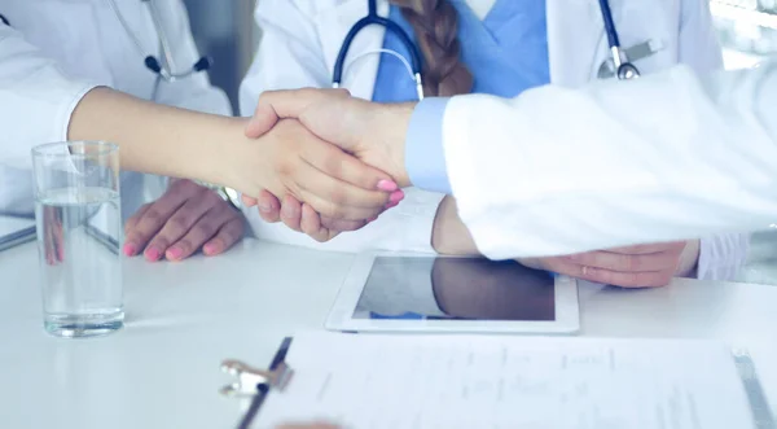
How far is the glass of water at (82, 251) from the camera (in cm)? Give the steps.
Edges: (74, 141), (85, 336)
Real span ≈ 16.4 cm
Span in the image = √((85 − 74)² + (336 − 141)²) = 195 px
Focal length ≈ 980 px
Depth = focal length × real span / span in the image = 980 × 16.4 / 195 = 82.4 cm
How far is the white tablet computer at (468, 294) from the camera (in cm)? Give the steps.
Edges: (338, 292), (578, 296)
Real span ≈ 21.9 cm
Span in the image = √((578 − 338)² + (296 − 292)²) = 240 px
Depth = focal length × real span / span in the image = 980 × 21.9 / 240 = 89.4 cm
